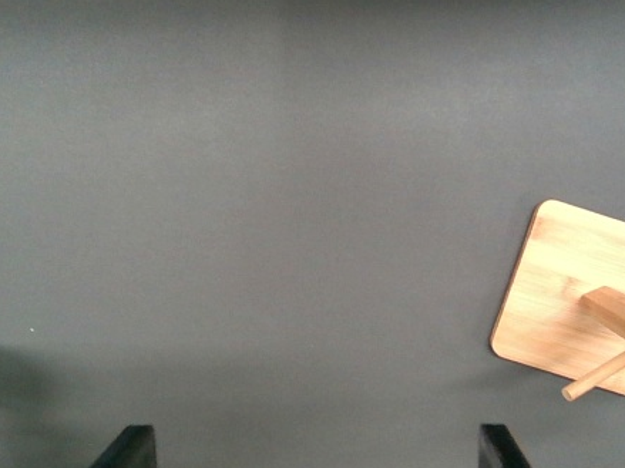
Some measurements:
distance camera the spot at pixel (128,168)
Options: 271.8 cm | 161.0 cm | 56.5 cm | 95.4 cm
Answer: 56.5 cm
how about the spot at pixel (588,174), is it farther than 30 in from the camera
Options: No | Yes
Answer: No
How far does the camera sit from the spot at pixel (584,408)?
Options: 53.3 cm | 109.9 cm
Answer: 53.3 cm
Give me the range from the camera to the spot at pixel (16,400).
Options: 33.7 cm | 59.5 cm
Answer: 59.5 cm
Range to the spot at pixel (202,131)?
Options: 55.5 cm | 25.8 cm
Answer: 55.5 cm
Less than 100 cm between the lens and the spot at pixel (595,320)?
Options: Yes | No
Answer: Yes
